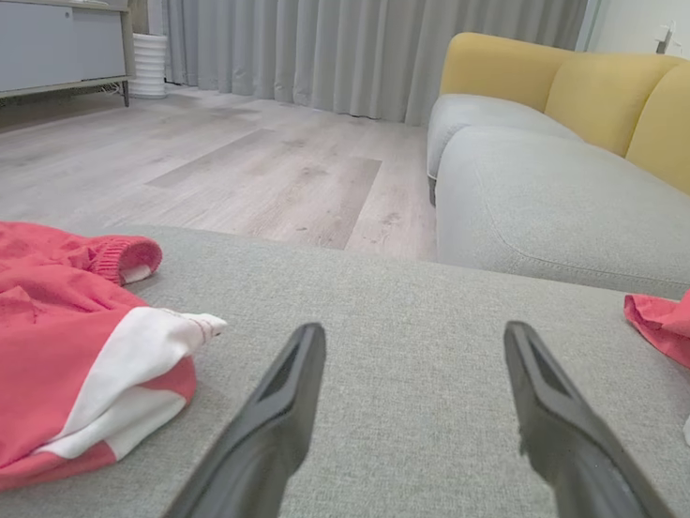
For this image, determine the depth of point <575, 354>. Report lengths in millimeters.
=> approx. 283mm
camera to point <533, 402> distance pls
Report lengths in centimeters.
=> approx. 7.8cm
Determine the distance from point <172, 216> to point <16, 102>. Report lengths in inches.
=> approx. 65.4in
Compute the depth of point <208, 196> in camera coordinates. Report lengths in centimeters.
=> approx. 161.1cm
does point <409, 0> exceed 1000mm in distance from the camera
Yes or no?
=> yes
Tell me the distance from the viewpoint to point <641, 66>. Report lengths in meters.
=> approx. 1.536m
